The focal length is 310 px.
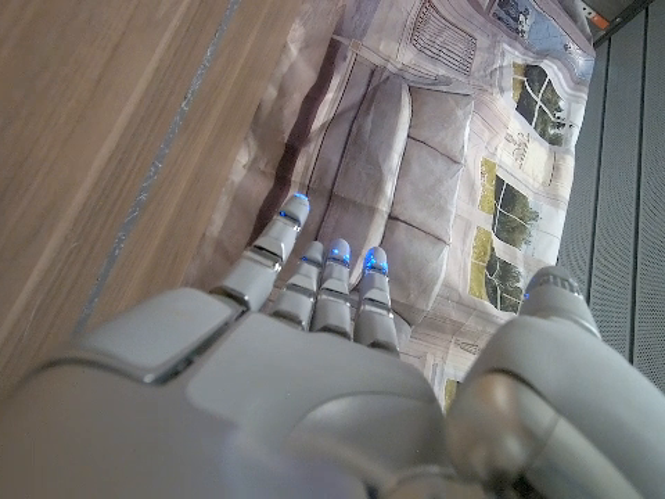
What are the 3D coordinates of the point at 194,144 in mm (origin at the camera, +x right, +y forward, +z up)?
(-174, 422, 123)

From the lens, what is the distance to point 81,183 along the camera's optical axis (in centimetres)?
24.8

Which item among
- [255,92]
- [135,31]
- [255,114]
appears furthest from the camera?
[255,114]

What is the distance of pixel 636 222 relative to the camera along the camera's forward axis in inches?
50.63

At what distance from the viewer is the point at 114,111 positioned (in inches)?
10.04

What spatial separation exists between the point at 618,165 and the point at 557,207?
1133 mm

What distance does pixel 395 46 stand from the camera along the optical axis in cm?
78.8

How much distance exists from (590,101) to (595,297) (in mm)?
1223

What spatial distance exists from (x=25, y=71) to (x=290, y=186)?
1.476 ft

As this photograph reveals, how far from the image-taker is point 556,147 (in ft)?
2.811

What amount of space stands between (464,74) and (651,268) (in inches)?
45.38

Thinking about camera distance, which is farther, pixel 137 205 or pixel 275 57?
pixel 275 57

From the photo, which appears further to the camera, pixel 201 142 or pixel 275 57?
pixel 275 57

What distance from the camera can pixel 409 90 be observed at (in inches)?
28.92

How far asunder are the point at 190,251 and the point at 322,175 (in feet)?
0.893

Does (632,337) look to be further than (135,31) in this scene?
Yes

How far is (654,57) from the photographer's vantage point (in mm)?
1495

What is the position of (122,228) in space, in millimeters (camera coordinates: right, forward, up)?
(-199, 322, 18)

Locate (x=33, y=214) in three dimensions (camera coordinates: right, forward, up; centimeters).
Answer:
(-18.6, 21.6, 2.0)

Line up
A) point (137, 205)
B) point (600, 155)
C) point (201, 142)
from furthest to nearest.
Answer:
point (600, 155)
point (201, 142)
point (137, 205)

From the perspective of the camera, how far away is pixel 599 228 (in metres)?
1.449

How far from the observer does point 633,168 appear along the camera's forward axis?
139.1cm

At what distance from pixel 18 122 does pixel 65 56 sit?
1.77 inches
